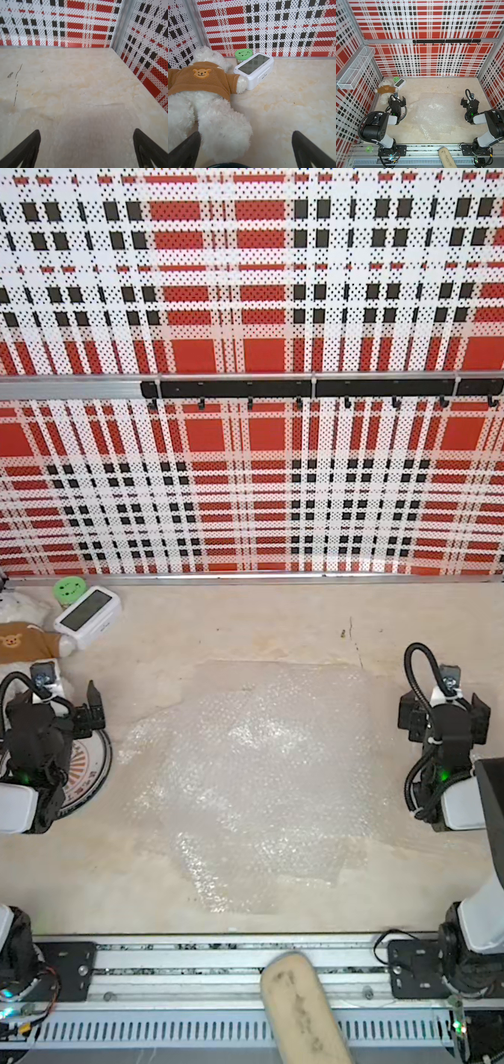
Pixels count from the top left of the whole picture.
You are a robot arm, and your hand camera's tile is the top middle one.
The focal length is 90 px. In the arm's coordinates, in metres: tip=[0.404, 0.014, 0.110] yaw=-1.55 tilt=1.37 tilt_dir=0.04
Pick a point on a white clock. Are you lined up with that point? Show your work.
White clock: pixel (254, 70)
Going straight down, the gripper lands at: (251, 166)
Error right in the picture ≈ 0.023 m
Error up in the picture ≈ 0.206 m
Picture right, in the arm's axes = (cos(yaw), sin(yaw)) = (cos(-1.55), sin(-1.55)) = (0.021, -1.000)
Picture up, in the arm's axes = (-sin(yaw), cos(yaw)) = (1.000, 0.021)
Move = error right × picture right + error up × picture up = 0.023 × (0.021, -1.000) + 0.206 × (1.000, 0.021) = (0.206, -0.019) m
New position = tip + move = (0.404, 0.014) + (0.206, -0.019) = (0.610, -0.005) m
Length of the move = √(0.206² + (-0.019)²) = 0.207 m
Lined up (within 0.02 m)? 0.207 ≥ 0.02, so no
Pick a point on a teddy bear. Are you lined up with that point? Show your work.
Teddy bear: pixel (197, 90)
Going straight down, the gripper lands at: (251, 166)
Error right in the picture ≈ -0.101 m
Error up in the picture ≈ 0.099 m
Picture right, in the arm's axes = (cos(yaw), sin(yaw)) = (cos(-1.55), sin(-1.55)) = (0.021, -1.000)
Picture up, in the arm's axes = (-sin(yaw), cos(yaw)) = (1.000, 0.021)
Move = error right × picture right + error up × picture up = -0.101 × (0.021, -1.000) + 0.099 × (1.000, 0.021) = (0.097, 0.103) m
New position = tip + move = (0.404, 0.014) + (0.097, 0.103) = (0.501, 0.117) m
Length of the move = √(0.097² + 0.103²) = 0.141 m
Lined up (within 0.02 m)? 0.141 ≥ 0.02, so no
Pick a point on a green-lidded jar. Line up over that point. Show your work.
Green-lidded jar: pixel (243, 54)
Going straight down, the gripper lands at: (251, 166)
Error right in the picture ≈ -0.012 m
Error up in the picture ≈ 0.311 m
Picture right, in the arm's axes = (cos(yaw), sin(yaw)) = (cos(-1.55), sin(-1.55)) = (0.021, -1.000)
Picture up, in the arm's axes = (-sin(yaw), cos(yaw)) = (1.000, 0.021)
Move = error right × picture right + error up × picture up = -0.012 × (0.021, -1.000) + 0.311 × (1.000, 0.021) = (0.311, 0.019) m
New position = tip + move = (0.404, 0.014) + (0.311, 0.019) = (0.715, 0.033) m
Length of the move = √(0.311² + 0.019²) = 0.312 m
Lined up before moving (within 0.02 m)? 0.312 ≥ 0.02, so no
